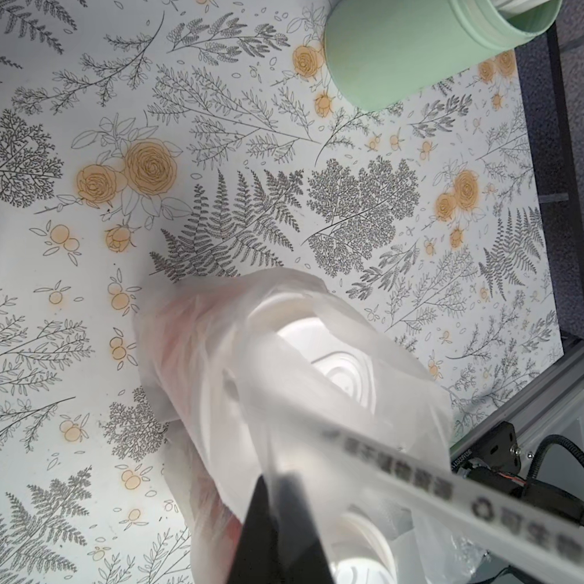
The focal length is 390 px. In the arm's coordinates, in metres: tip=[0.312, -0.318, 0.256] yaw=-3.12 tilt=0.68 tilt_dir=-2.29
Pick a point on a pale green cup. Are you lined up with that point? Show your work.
Pale green cup: at (419, 25)
Going straight down, the gripper lands at: (127, 343)
Gap right in the image ≈ 0.175 m
Gap up in the image ≈ 0.212 m
Image right, in the arm's axes = (cos(yaw), sin(yaw)) = (cos(-3.12), sin(-3.12)) = (-1.000, -0.022)
Image up, in the arm's axes = (-sin(yaw), cos(yaw)) = (0.022, -1.000)
Move = gap right × image right + gap up × image up = 0.175 × (-1.000, -0.022) + 0.212 × (0.022, -1.000) = (-0.170, -0.216) m
Target = tip + move = (0.312, -0.318) + (-0.170, -0.216) = (0.142, -0.534) m
Length of the move = √((-0.170)² + (-0.216)²) = 0.275 m
Lined up (within 0.02 m)? 0.275 ≥ 0.02, so no
